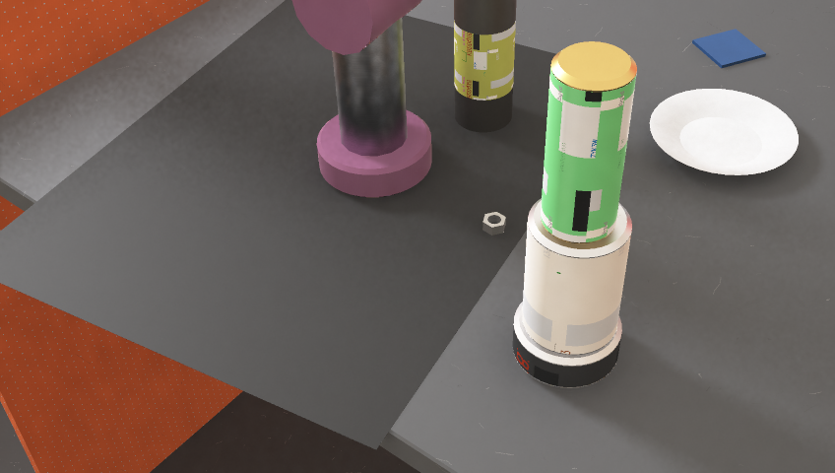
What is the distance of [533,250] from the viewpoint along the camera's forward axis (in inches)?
28.46

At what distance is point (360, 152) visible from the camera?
958 mm

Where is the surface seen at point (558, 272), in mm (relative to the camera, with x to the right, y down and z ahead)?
(99, 25, 712)

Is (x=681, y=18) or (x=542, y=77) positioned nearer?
(x=542, y=77)

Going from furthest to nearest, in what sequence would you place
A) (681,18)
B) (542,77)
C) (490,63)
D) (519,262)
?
(681,18) → (542,77) → (490,63) → (519,262)

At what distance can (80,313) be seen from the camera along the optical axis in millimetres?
867

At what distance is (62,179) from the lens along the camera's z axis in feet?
3.293

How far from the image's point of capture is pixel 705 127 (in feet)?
3.374

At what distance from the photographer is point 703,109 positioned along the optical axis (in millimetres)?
1043

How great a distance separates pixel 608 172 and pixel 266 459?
134.1 cm

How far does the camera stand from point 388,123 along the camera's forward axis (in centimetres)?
93.9

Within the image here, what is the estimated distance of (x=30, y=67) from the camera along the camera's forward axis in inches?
50.65

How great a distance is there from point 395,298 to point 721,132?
0.392 m

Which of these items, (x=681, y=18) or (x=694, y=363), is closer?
(x=694, y=363)

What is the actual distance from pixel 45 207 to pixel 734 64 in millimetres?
739

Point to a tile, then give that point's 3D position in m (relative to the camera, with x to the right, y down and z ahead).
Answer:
(729, 48), at (0.349, -0.210, 1.134)

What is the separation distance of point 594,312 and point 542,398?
0.299 feet

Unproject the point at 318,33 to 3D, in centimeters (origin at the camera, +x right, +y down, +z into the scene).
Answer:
(-8.5, -17.5, 87.3)

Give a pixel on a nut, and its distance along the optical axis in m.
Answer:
[493, 223], 0.937 m
